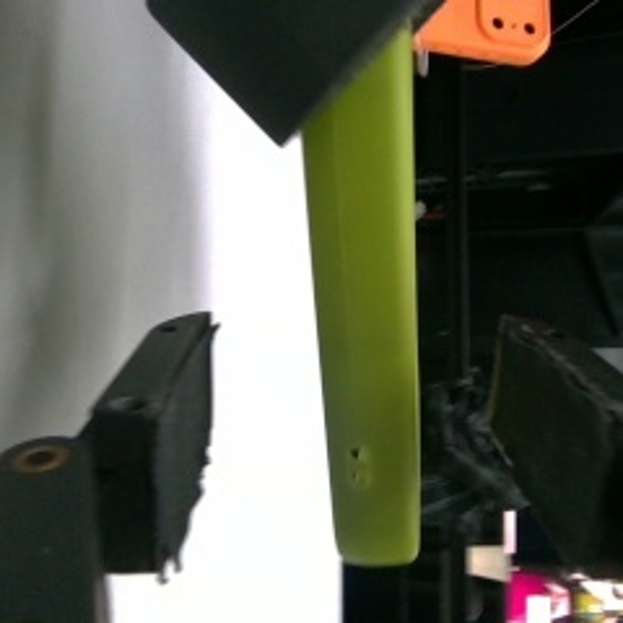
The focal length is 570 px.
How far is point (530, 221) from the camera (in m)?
1.422
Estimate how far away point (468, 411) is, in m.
1.056
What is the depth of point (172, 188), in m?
0.187
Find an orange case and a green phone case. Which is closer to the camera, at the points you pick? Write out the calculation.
Orange case: at (494, 32), depth ≈ 31.3 cm
Green phone case: at (356, 136), depth ≈ 11.3 cm
Compare the depths: 11.3 < 31.3
Answer: green phone case
